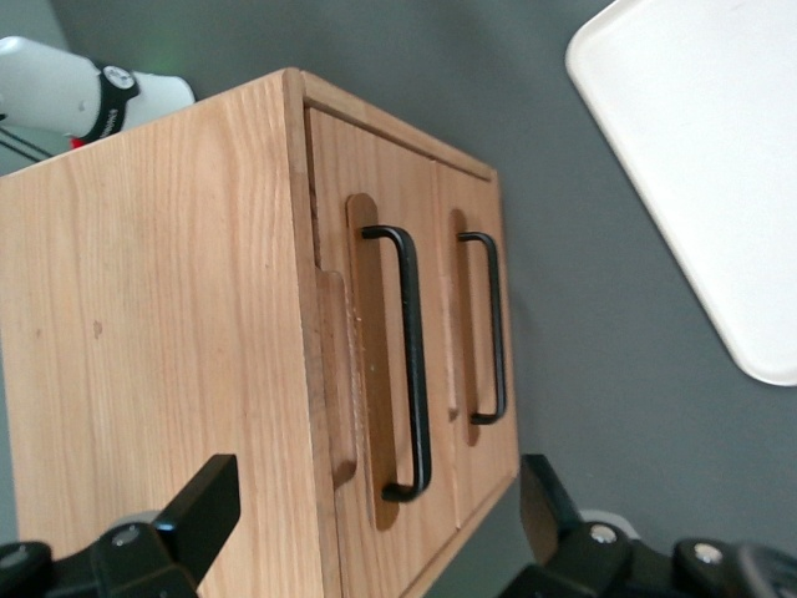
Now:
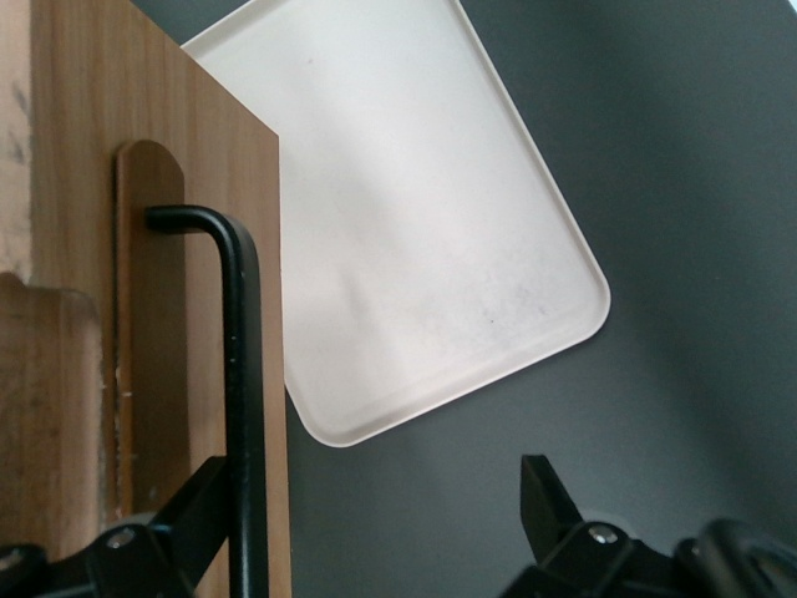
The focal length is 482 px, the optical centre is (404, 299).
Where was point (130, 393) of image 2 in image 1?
moved
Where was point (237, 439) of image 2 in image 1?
moved
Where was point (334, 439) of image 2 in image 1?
[772, 378]
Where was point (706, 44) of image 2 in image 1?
out of view
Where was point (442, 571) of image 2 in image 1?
out of view
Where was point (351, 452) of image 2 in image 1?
[795, 392]
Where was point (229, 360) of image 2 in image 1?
moved
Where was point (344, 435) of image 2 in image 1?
[785, 375]
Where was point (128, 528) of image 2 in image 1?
on the gripper
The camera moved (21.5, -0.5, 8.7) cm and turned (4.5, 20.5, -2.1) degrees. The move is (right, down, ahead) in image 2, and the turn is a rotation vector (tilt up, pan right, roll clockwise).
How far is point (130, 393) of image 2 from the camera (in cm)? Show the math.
Same point in image 1: it moved, so can't triangulate
Depth by eye ~ 13.3 cm
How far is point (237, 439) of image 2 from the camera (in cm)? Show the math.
Same point in image 1: it moved, so can't triangulate
Depth by eye ~ 13.3 cm
